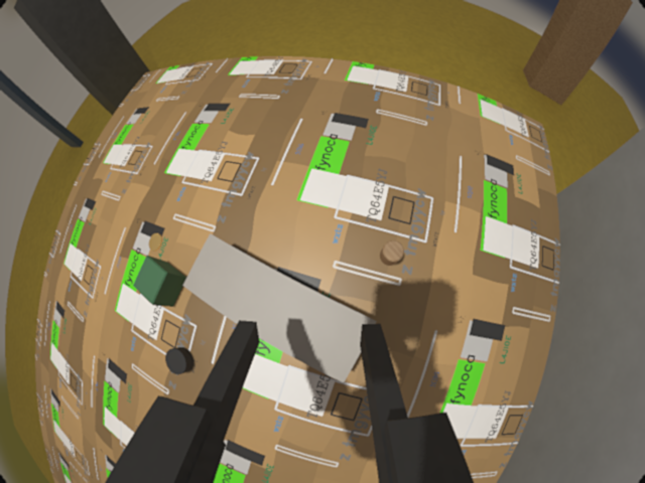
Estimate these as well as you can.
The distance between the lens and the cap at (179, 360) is 20.6 cm.
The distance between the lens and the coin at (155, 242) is 26.0 cm.
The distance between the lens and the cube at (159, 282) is 20.7 cm.
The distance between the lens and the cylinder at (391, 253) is 21.1 cm.
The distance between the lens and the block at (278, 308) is 18.6 cm.
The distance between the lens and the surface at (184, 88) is 34.4 cm.
